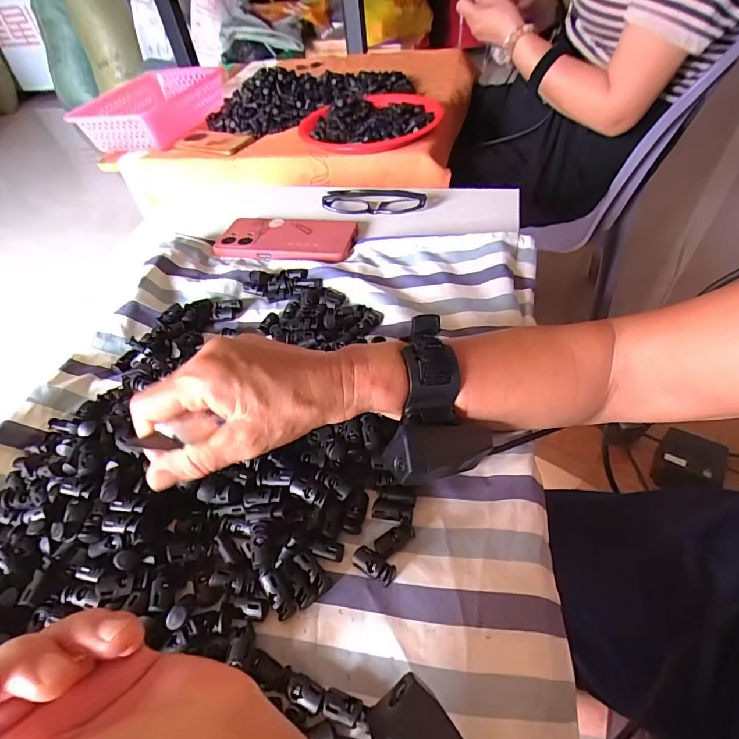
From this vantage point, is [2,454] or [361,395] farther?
[2,454]

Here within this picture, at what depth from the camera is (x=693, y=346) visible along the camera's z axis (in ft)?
0.87

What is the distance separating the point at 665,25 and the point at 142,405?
84.6cm

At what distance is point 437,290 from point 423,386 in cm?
18.2

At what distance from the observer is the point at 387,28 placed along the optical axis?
2.25 metres

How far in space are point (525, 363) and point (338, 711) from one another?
229mm

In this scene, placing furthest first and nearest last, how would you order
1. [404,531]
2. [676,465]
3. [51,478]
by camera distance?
[676,465] > [51,478] > [404,531]

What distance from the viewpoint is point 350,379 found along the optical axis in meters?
0.26

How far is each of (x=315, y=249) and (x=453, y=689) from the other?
425 mm

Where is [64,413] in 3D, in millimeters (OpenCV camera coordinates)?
(-263, 38, 372)

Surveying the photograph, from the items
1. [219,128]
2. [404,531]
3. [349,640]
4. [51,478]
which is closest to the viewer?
[349,640]

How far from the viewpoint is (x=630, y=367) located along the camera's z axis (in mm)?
298

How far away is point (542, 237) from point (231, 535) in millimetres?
868

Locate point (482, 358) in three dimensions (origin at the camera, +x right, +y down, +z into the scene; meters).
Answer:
(0.078, -0.008, 0.296)

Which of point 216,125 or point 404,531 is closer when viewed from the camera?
point 404,531

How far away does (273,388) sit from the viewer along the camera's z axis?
0.801ft

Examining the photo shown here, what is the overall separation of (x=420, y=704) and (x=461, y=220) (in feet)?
1.78

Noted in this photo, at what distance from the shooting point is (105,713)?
6.94 inches

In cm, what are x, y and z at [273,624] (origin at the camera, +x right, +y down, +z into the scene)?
(-5.7, 15.1, 25.6)

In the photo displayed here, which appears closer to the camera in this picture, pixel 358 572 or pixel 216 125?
pixel 358 572

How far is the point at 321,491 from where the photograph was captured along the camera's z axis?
0.946ft

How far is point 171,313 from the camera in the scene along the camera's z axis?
422mm

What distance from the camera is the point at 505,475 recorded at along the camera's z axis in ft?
1.00
